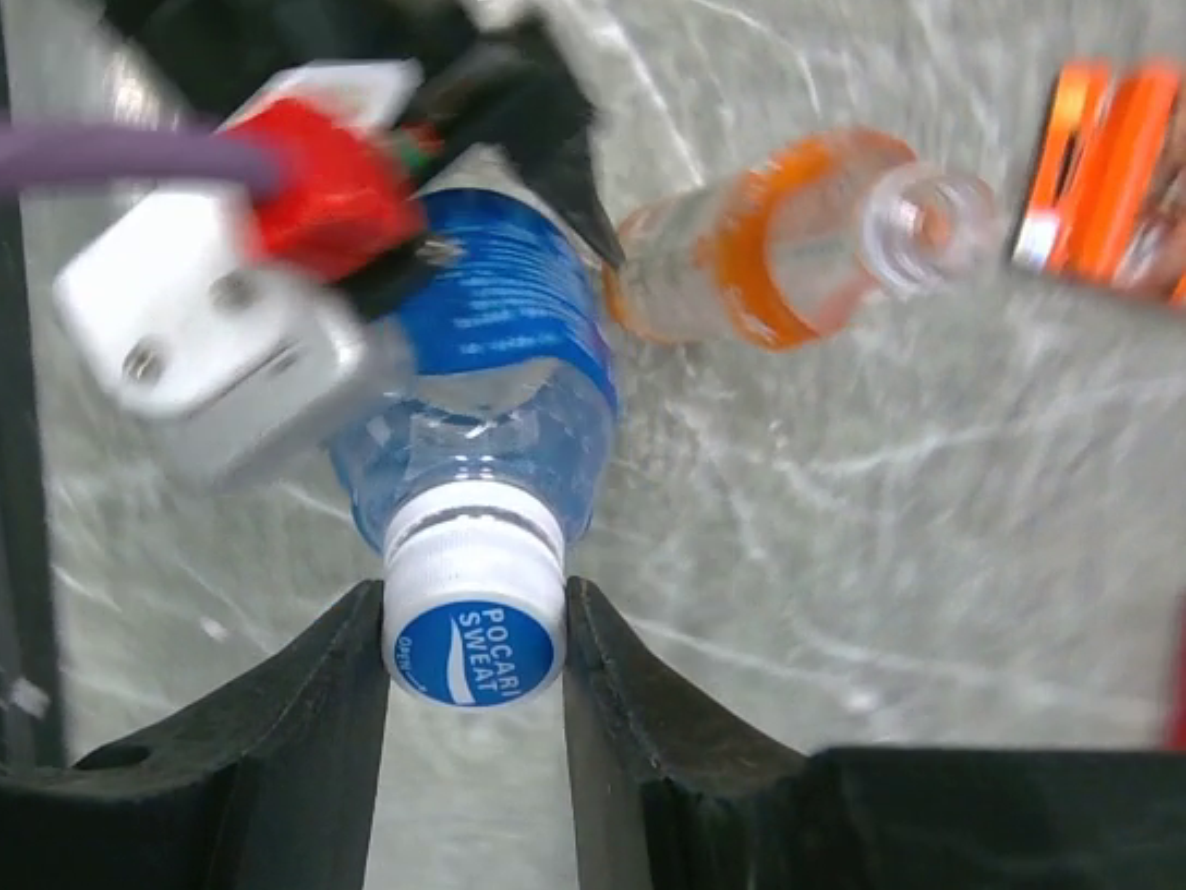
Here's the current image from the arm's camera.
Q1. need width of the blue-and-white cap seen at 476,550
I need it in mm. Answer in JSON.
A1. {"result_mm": 28}

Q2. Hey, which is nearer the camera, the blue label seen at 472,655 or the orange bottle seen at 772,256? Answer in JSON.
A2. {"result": "blue label"}

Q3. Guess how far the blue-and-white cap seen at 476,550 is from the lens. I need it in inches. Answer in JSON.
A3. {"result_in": 5.2}

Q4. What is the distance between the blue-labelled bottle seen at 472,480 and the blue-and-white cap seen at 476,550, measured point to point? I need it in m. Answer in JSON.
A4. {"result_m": 0.016}

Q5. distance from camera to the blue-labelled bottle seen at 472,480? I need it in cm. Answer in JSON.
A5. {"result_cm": 14.5}

